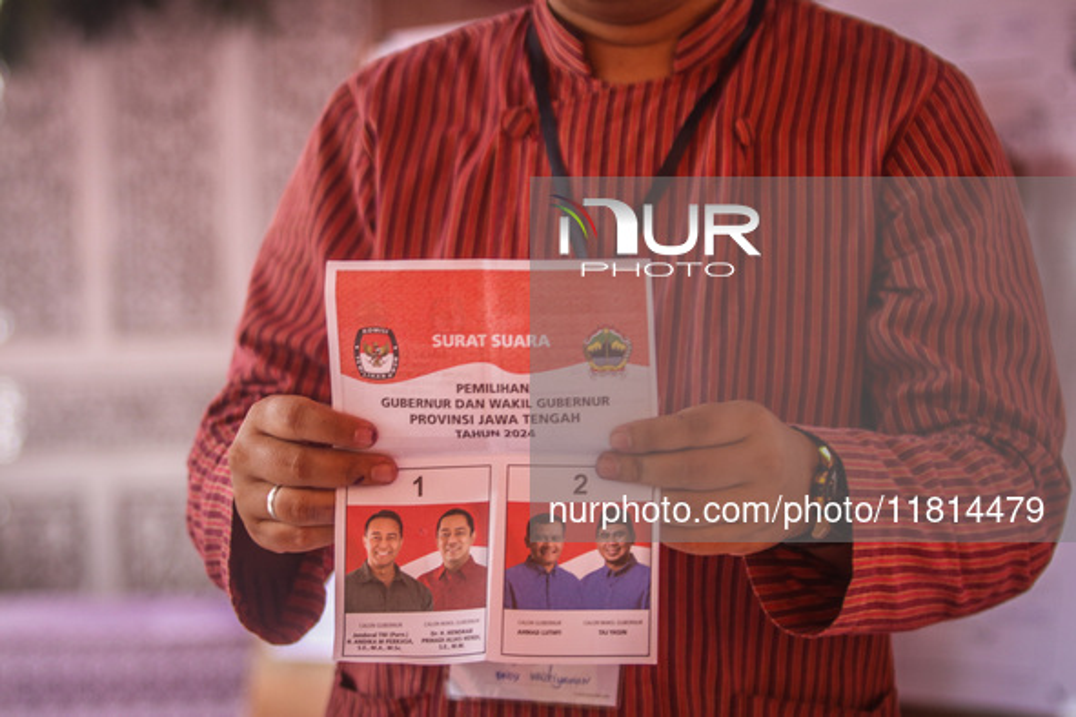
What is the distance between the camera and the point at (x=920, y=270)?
The image puts the point at (x=920, y=270) at a depth of 69.4cm.
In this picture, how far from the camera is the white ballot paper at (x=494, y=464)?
Measured from the camera, the white ballot paper at (x=494, y=464) is 66.7cm away.
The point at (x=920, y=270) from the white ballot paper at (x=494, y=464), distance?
The 3D distance between the point at (x=920, y=270) and the white ballot paper at (x=494, y=464) comes to 27.1cm.
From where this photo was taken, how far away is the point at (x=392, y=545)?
The camera sees the point at (x=392, y=545) at a depth of 67.1cm.
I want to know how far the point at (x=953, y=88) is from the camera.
The depth of the point at (x=953, y=88) is 71.8cm.
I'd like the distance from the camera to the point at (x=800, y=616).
The distance between the camera and the point at (x=800, y=616) comes out to 68.3cm.
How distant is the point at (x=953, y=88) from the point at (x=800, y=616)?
distance from the point at (x=800, y=616) to the point at (x=953, y=88) is roughly 32.7cm
